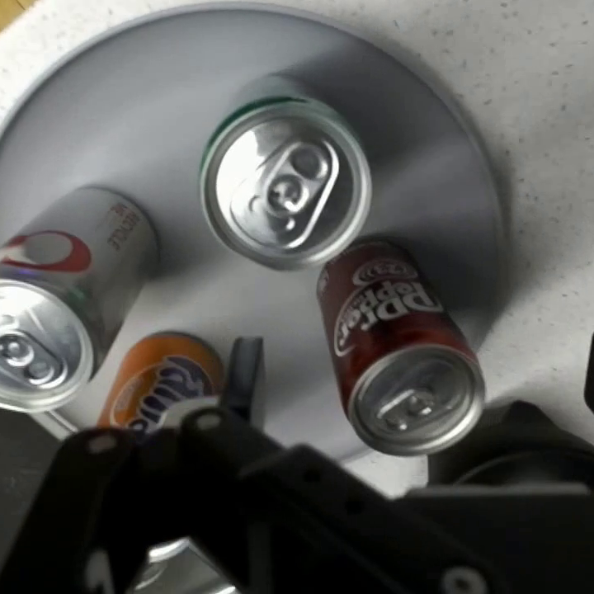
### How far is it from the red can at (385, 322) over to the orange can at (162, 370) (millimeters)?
121 mm

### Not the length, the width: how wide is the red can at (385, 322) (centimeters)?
5.2 cm

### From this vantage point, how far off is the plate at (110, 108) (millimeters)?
272 mm

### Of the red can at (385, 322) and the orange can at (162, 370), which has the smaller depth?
the red can

